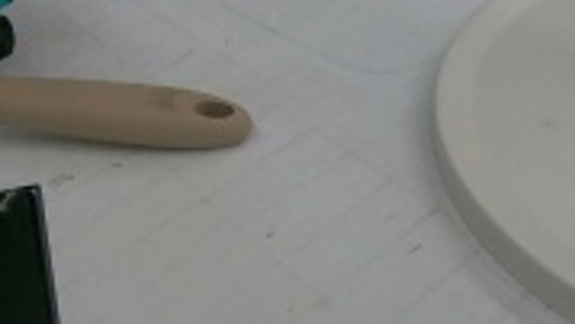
how far away is the handle at pixel x=91, y=104 from the camera in this shot
In camera coordinates, the handle at pixel x=91, y=104 has a depth of 246 mm.

Can you tell how far pixel x=120, y=94 is from the camera?
In this image, the depth of pixel x=120, y=94 is roughly 247 mm.

How much is the distance from pixel x=255, y=306 to the handle at pixel x=91, y=104?
Measured point to point, pixel x=255, y=306 and the handle at pixel x=91, y=104 are 100 mm apart.

